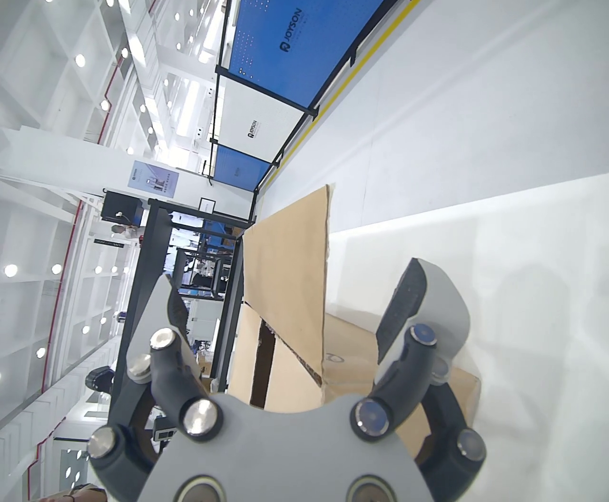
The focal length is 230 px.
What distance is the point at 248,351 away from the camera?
335 millimetres

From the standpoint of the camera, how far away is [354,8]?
1.609 meters

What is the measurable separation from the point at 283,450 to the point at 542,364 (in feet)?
0.707

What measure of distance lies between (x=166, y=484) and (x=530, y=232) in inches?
10.56

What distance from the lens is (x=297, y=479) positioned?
51 millimetres

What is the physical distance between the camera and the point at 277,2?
1633 millimetres

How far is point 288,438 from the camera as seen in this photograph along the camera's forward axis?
5.7cm

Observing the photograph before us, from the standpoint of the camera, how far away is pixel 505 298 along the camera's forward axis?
190 millimetres

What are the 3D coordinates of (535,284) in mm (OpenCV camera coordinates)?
(188, 28, 172)

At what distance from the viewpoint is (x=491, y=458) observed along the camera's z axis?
17.0cm

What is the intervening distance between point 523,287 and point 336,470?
218 mm

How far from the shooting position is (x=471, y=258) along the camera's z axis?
8.83 inches

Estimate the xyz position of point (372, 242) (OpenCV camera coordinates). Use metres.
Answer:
(0.121, -0.011, 0.381)

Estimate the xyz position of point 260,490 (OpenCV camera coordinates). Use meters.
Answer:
(-0.009, 0.055, 0.050)

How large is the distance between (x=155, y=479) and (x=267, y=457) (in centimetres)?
2.7

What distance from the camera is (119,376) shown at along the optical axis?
0.678 metres
